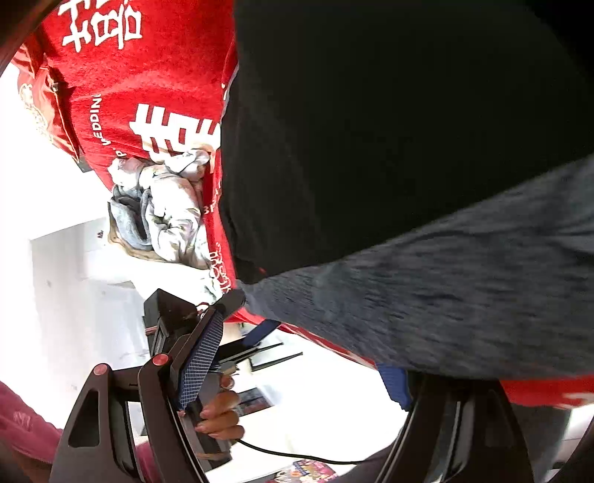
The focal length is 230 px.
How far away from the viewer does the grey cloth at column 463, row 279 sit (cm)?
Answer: The camera is 4.7 centimetres from the grey cloth at column 463, row 279.
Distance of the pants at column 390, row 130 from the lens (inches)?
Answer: Depth: 2.5 inches.
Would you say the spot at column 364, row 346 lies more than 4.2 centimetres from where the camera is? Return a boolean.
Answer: true
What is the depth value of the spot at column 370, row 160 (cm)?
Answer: I'd say 7.5 centimetres.
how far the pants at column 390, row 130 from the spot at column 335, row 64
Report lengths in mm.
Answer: Roughly 46 millimetres in a straight line.
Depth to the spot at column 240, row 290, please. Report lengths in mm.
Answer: Estimated at 182 millimetres.
